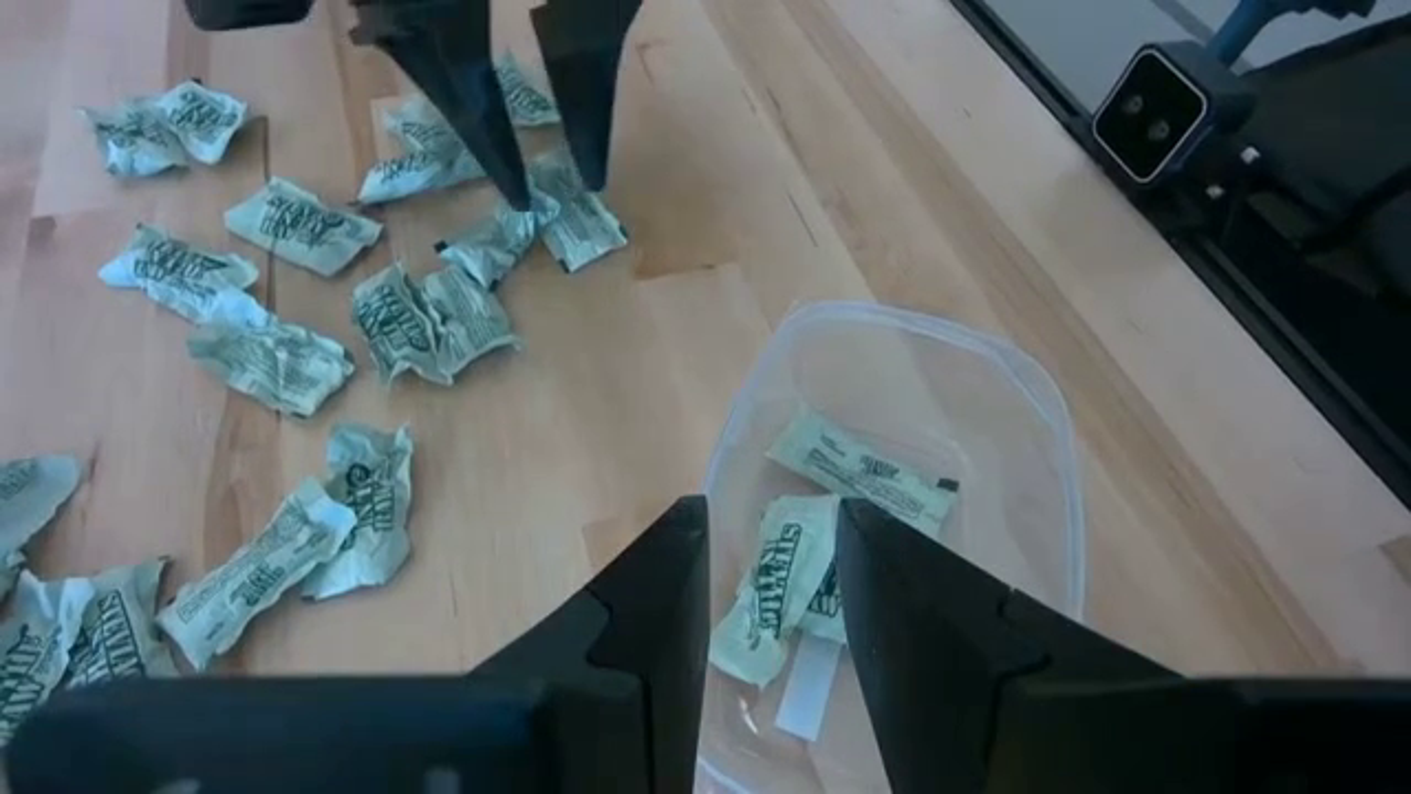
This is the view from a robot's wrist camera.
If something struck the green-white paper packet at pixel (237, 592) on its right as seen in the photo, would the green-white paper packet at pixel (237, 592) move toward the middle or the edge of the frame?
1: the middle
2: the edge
2: the edge
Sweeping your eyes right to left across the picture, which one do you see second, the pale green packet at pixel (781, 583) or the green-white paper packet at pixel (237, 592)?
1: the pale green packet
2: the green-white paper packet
2: the green-white paper packet
